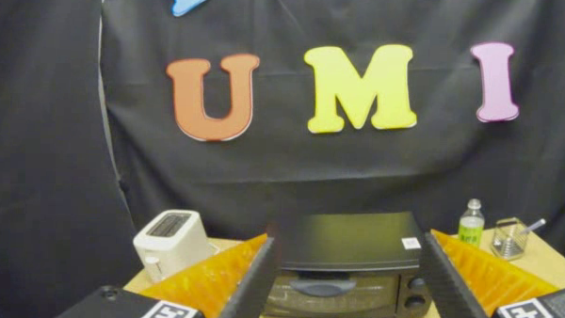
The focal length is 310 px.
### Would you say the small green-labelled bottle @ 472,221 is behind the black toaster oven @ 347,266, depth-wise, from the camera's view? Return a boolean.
true

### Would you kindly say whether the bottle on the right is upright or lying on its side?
The bottle is standing upright.

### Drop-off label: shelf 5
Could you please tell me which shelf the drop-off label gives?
The drop-off label gives shelf 5.

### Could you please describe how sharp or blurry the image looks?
The image is somewhat soft and lacks fine detail, but the main objects are still recognisable.

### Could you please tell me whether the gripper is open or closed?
The gripper is open, with its two orange fingers spread wide apart.

